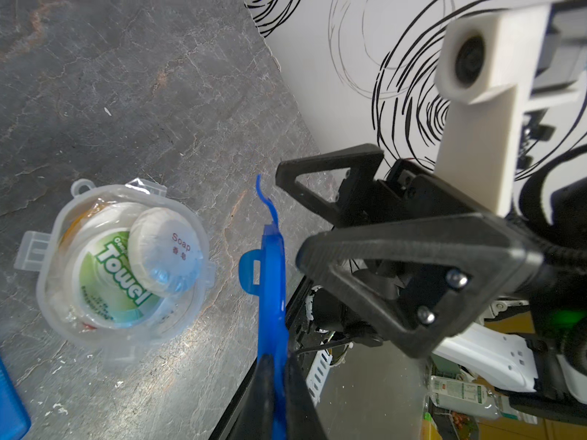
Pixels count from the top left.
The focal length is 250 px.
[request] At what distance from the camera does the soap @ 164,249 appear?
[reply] approximately 0.123 metres
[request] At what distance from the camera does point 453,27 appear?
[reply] approximately 0.122 metres
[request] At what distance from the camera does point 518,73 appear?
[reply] approximately 0.109 metres
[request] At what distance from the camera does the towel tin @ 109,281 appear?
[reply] approximately 0.106 metres
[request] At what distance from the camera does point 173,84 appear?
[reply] approximately 0.312 metres
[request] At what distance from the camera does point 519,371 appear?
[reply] approximately 0.284 metres
